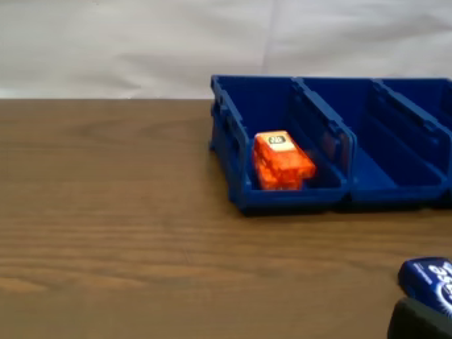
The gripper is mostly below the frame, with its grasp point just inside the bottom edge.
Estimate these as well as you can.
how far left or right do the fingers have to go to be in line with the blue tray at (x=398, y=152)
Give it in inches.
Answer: right: 8.4
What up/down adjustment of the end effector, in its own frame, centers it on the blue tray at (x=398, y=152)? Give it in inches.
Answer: down: 4.5
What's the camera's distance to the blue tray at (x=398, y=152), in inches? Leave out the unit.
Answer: 17.6
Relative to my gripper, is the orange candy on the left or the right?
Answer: right
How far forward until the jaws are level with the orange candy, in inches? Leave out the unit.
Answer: 11.4
